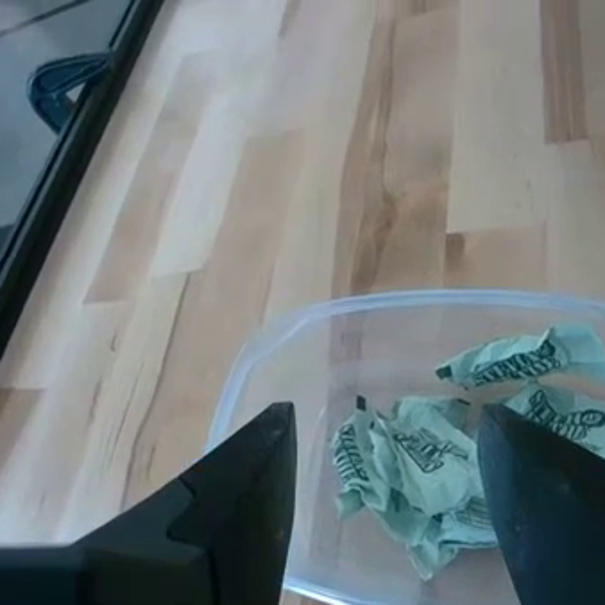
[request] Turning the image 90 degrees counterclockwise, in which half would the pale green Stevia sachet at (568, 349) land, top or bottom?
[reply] top
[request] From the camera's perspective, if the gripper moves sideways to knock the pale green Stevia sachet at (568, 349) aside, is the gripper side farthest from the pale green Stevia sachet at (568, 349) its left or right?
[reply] left
